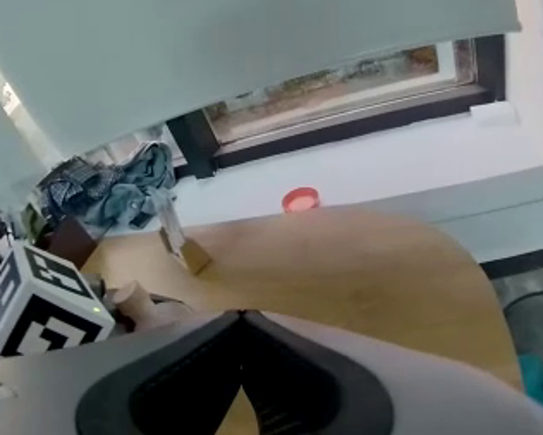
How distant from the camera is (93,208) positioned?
0.732 meters

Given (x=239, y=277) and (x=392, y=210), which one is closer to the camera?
(x=239, y=277)

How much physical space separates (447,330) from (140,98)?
2.822 ft

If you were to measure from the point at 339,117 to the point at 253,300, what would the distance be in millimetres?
624

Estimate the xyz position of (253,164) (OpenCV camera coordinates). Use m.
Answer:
(-0.057, -0.173, 0.828)

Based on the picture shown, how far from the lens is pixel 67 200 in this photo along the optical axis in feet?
2.165

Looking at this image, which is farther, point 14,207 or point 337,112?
point 14,207

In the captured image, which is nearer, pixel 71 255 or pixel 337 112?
pixel 71 255

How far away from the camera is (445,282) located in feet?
0.893

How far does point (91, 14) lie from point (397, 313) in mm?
958

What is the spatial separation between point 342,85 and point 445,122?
351 mm

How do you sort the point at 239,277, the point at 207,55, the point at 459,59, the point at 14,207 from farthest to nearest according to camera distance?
1. the point at 14,207
2. the point at 459,59
3. the point at 207,55
4. the point at 239,277

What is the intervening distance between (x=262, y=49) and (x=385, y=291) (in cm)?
53.6

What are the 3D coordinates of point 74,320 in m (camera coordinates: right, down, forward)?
(-0.121, 0.069, 0.133)

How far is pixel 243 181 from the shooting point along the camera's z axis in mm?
767

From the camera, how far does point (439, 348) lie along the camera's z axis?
228 millimetres

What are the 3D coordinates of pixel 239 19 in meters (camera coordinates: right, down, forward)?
(-0.063, -0.441, 0.479)

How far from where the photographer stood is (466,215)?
514 millimetres

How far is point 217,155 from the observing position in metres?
0.858

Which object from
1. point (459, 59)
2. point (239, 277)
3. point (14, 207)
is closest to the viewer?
point (239, 277)

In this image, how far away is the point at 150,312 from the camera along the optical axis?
22.6 centimetres

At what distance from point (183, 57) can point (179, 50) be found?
20 millimetres

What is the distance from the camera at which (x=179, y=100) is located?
25.60 inches
